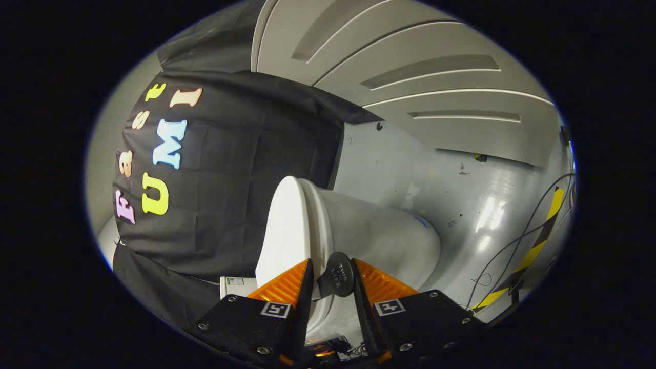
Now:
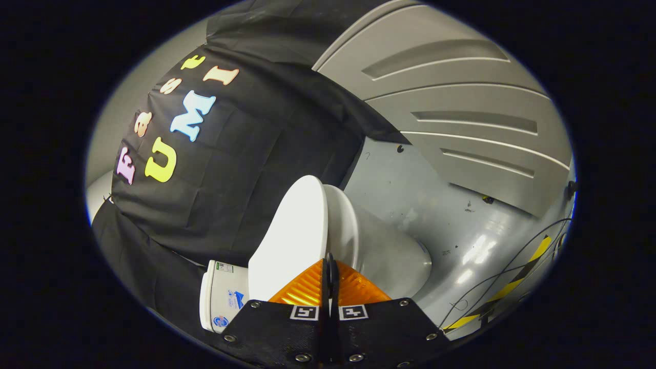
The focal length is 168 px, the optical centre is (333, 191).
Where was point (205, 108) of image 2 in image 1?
[180, 134]
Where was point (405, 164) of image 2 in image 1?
[387, 140]
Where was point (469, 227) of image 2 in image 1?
[468, 191]
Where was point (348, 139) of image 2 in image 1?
[327, 129]
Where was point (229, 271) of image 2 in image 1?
[241, 284]
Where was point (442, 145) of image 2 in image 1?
[408, 109]
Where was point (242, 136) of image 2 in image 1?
[222, 151]
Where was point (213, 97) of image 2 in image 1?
[184, 121]
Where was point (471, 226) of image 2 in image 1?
[470, 189]
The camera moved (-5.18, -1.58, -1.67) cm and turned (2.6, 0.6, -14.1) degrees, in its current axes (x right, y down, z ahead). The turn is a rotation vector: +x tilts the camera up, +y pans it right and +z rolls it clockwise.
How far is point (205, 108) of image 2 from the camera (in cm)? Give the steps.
Match in image 1: (180, 134)
Lens distortion: too large to triangulate
Estimated depth ≈ 74.5 cm
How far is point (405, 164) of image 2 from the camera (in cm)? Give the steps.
Match in image 1: (387, 140)
Lens distortion: too large to triangulate
Estimated depth ≈ 80.5 cm
